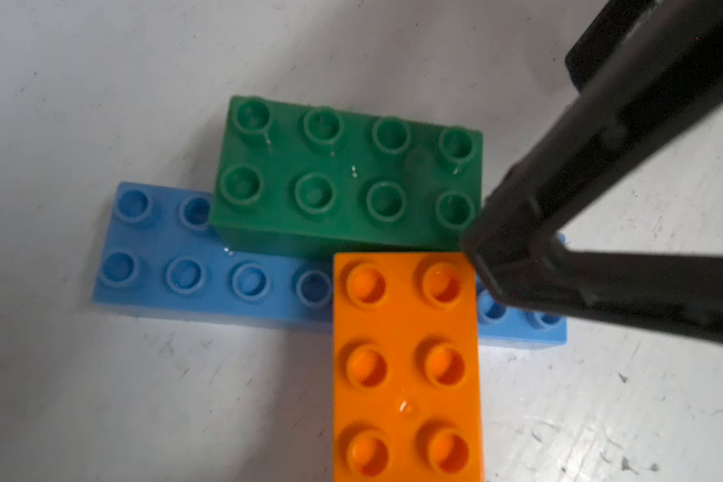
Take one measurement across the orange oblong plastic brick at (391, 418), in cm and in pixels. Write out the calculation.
Physical span ≈ 3.1 cm
Edge pixels: (333, 419), (479, 417)
Span in pixels = √((479 - 333)² + (419 - 417)²) = 146 px
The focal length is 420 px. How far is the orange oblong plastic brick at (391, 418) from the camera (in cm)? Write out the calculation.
Distance from the camera = focal length · physical span / span in pixels = 420 · 3.1 / 146 = 8.9 cm
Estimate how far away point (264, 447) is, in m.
0.12
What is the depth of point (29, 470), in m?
0.11
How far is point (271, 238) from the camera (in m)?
0.10
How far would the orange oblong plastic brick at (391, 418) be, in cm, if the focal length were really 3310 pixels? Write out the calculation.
Distance from the camera = focal length · physical span / span in pixels = 3310 · 3.1 / 146 = 70.3 cm
